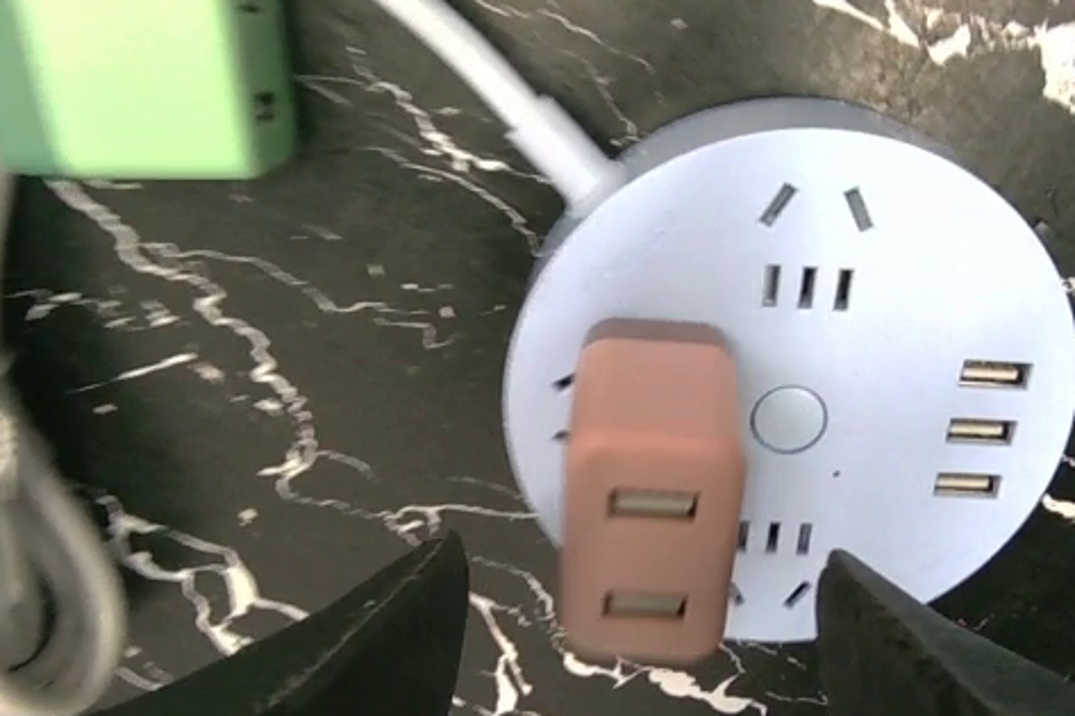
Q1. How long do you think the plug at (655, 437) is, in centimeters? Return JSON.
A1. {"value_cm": 5.7}

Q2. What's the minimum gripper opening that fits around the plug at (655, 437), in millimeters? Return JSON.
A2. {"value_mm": 25}

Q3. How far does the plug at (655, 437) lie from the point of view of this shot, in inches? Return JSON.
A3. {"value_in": 4.8}

